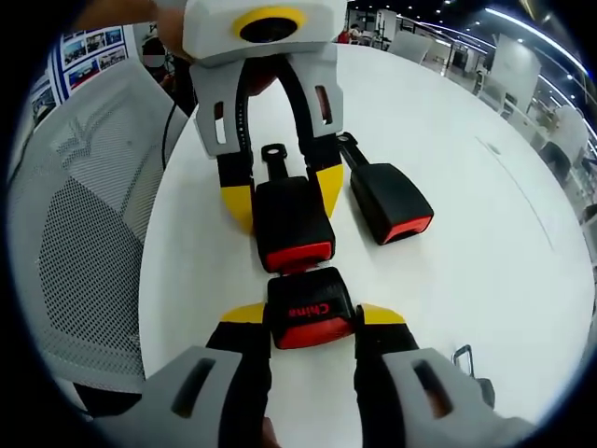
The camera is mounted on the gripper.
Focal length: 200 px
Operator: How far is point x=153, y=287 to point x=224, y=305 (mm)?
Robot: roughly 72 mm
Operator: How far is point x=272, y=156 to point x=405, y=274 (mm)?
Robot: roughly 173 mm
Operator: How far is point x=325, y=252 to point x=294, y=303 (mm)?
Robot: roughly 38 mm
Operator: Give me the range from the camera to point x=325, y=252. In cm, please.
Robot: roughly 12.6 cm
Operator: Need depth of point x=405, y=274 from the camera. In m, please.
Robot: roughly 0.138 m
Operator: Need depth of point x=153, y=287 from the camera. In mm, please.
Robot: roughly 126 mm
